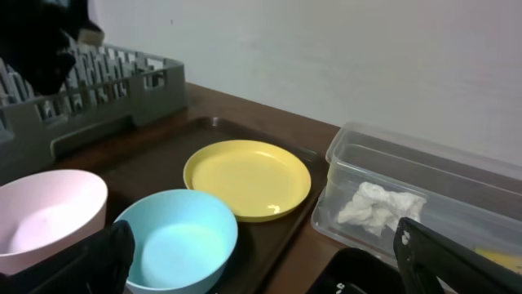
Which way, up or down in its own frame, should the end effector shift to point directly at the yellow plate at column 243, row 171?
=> Down
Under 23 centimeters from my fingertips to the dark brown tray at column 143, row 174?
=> Nope
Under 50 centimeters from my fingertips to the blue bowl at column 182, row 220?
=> Yep
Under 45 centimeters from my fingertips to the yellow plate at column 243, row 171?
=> Yep
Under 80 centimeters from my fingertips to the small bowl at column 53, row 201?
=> Yep
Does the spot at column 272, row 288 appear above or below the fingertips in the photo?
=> Below
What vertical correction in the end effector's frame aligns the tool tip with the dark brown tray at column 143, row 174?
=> 13.0 centimeters down
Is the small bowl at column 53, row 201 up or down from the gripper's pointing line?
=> Down
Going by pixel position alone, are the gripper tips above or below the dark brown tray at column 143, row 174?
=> Below
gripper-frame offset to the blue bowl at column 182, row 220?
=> 8.9 centimeters left, 13.5 centimeters down and 17.0 centimeters forward
